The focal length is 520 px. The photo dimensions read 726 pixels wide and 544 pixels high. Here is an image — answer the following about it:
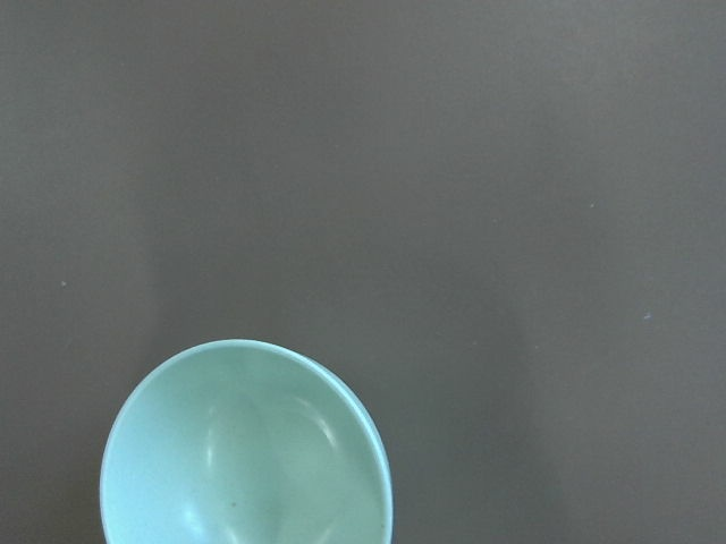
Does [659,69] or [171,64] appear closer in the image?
[659,69]

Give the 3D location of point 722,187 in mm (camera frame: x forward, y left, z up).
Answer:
(218, -150, 35)

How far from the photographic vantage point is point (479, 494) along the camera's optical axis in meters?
0.236

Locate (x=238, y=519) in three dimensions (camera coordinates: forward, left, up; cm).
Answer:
(24.1, 5.7, -11.5)

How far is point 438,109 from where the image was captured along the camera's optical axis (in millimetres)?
248

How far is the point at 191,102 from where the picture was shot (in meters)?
0.280

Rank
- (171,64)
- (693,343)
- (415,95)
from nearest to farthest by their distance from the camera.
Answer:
(693,343), (415,95), (171,64)

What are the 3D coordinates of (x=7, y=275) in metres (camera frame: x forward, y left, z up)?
(0.304, 0.207, -0.003)

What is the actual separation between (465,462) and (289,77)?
20.6 centimetres

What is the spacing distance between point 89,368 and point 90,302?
0.037m

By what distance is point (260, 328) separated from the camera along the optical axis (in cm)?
26.5

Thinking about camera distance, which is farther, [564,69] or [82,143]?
[82,143]

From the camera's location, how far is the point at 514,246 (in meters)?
0.237

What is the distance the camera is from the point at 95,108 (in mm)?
294

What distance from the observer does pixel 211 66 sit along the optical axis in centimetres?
27.8

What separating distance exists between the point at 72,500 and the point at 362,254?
0.212 metres

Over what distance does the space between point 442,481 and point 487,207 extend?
12.7cm

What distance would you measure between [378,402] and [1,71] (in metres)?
0.295

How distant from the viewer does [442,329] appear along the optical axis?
243 millimetres

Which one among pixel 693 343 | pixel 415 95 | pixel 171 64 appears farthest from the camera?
pixel 171 64

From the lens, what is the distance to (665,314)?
8.71 inches

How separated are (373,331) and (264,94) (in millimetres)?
133

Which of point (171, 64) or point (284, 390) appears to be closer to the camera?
point (284, 390)
